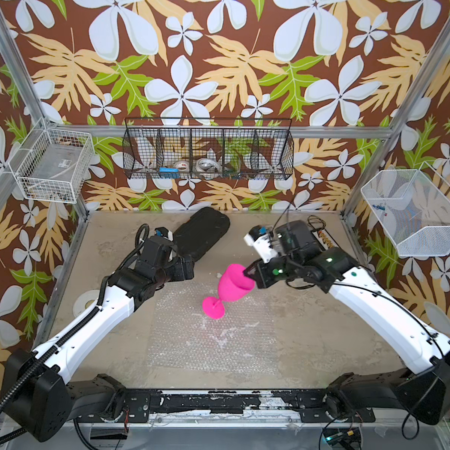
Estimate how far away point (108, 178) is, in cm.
113.1
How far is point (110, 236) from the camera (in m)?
1.15
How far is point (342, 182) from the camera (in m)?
1.16
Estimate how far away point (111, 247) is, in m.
1.11
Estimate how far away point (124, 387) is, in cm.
67.6
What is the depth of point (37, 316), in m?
0.93
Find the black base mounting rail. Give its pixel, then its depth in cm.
(310, 406), 75.8 cm
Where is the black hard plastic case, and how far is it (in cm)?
(205, 225), 110.3 cm
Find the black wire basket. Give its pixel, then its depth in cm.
(210, 149), 101.4 cm
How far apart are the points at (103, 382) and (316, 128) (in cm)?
101.7
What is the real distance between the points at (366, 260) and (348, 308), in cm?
74.8
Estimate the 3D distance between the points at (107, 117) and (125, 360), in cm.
79.2
